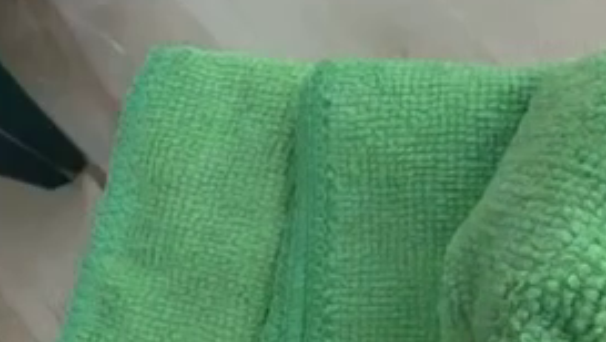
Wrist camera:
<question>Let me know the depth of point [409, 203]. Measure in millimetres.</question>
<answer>137</answer>
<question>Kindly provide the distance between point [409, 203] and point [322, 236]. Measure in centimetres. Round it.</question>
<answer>2</answer>
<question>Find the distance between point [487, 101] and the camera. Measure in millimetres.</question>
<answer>134</answer>
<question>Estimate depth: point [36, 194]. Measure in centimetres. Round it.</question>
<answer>19</answer>
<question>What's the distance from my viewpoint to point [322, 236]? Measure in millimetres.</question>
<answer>142</answer>
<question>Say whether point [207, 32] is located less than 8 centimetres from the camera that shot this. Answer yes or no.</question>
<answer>No</answer>
